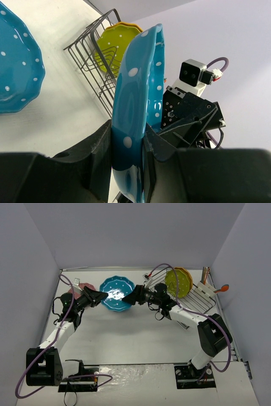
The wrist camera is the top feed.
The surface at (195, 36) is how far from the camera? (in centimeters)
approximately 80.7 cm

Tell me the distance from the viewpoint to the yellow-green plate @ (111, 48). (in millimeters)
approximately 555 mm

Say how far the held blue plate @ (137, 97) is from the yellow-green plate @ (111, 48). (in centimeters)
approximately 48.9 cm

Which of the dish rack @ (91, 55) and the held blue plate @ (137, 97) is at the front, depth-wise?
the held blue plate

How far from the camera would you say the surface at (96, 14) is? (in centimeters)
approximately 65.4 cm

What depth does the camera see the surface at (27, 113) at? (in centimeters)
approximately 30.9 cm

